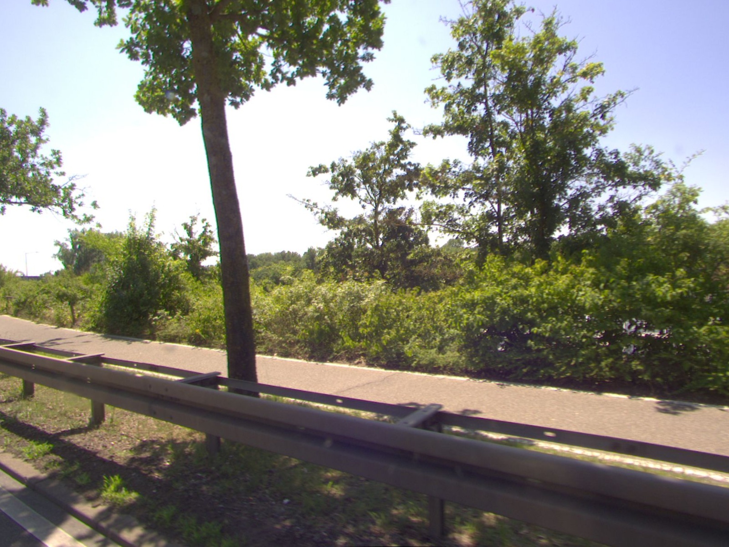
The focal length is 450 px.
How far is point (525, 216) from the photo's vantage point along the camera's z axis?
8556 mm

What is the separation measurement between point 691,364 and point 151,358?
8793mm

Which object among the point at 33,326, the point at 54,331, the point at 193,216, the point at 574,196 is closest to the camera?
the point at 574,196

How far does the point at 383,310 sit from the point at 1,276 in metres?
30.7

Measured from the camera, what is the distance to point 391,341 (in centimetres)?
708

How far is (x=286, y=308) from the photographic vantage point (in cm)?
927

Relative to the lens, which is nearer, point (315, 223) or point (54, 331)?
point (54, 331)

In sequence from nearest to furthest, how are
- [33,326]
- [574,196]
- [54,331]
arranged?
[574,196], [54,331], [33,326]

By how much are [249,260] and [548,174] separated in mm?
5752

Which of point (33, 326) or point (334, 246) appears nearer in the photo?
point (334, 246)

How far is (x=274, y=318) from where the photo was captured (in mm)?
9002

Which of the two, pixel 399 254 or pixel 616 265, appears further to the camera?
pixel 399 254

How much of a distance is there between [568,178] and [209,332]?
7956 millimetres

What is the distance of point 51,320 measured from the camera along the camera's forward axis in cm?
1616

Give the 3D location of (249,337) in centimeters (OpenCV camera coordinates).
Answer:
(-108, 58, 430)

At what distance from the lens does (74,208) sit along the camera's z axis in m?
14.2

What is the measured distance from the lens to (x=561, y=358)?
5.47 m

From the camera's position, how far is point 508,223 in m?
8.95

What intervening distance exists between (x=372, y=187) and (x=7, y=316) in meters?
16.4

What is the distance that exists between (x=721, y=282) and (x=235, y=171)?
18.7 feet

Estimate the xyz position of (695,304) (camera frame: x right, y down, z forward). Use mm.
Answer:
(3928, 350, 5056)

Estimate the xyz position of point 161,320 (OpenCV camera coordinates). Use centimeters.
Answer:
(-499, 113, 1144)

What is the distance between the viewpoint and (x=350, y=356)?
24.8 feet
